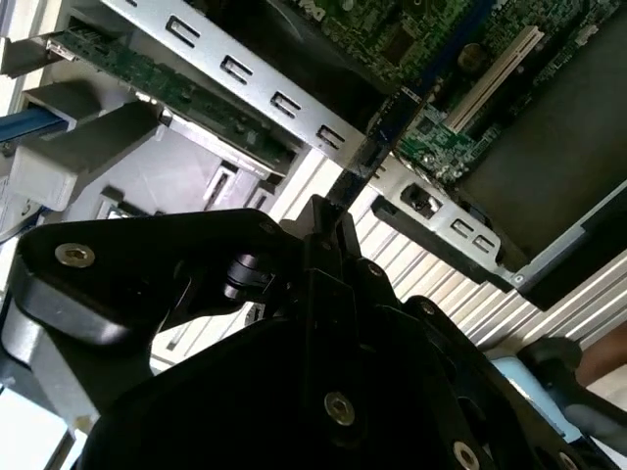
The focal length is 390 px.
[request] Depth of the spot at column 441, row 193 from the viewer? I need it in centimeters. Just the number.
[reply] 17.2
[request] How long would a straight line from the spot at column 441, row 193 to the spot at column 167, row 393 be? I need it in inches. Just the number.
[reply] 5.7
